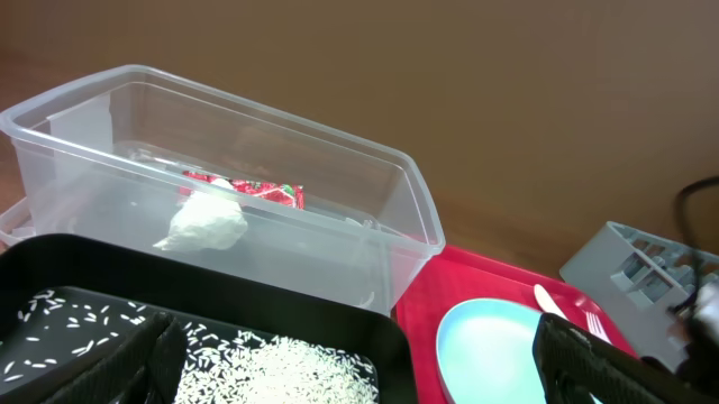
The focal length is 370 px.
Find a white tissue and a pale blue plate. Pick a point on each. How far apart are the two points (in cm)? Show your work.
White tissue: pixel (208, 225), depth ~ 25.7 cm
Pale blue plate: pixel (488, 326), depth ~ 37.7 cm
Offset across the image ~ 26.5 cm
Depth offset = 37.7 - 25.7 = 12.0 cm
Distance = sqrt(offset across the image**2 + depth offset**2) = sqrt(26.5**2 + 12.0**2) = 29.1 cm
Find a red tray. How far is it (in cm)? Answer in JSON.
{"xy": [461, 276], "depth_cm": 44.3}
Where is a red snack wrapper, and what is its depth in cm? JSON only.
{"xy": [285, 194], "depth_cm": 41.8}
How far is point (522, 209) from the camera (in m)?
0.682
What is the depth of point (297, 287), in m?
0.294
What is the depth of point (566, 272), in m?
0.544
